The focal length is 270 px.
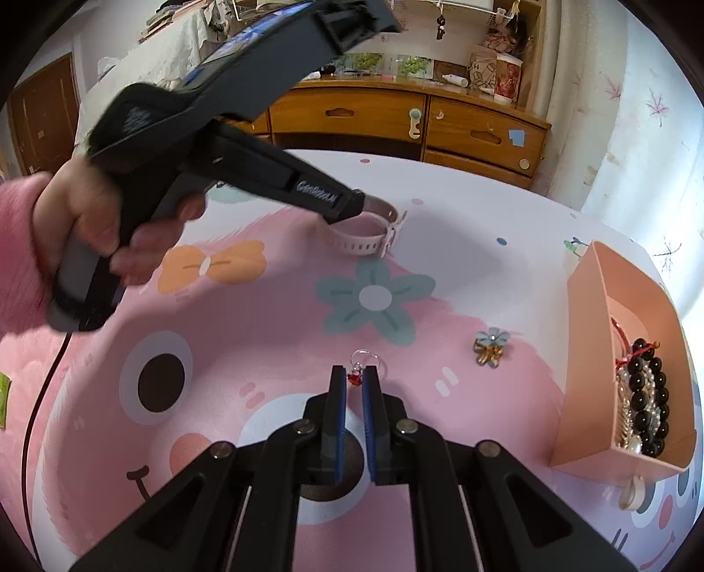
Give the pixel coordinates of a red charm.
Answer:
(355, 377)

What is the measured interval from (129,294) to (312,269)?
6.79 inches

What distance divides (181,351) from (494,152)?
80.0 cm

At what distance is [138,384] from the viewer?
0.131 m

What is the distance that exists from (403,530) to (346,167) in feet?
1.120

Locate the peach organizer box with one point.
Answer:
[585, 343]

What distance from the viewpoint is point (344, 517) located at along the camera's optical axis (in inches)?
3.73

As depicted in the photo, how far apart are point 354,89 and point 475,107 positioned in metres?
0.328

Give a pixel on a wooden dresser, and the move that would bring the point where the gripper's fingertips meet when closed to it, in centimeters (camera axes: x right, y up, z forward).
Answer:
(440, 127), offset (23.4, 51.0, 45.6)

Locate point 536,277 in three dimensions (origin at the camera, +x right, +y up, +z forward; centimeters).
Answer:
(15.3, 2.1, 18.6)

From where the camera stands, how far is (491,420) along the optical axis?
12.1cm

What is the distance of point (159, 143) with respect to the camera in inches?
2.21

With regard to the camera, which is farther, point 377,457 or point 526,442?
point 526,442

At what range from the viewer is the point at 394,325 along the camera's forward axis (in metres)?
0.161

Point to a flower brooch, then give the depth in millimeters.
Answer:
[489, 345], 139 millimeters

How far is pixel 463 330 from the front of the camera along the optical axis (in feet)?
0.517

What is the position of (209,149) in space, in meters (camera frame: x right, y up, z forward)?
(-0.049, 0.052, 0.071)

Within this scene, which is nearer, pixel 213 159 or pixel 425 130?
pixel 213 159

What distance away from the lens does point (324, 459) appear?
6.8 cm

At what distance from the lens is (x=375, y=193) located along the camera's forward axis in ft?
0.840

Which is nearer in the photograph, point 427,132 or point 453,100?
point 453,100
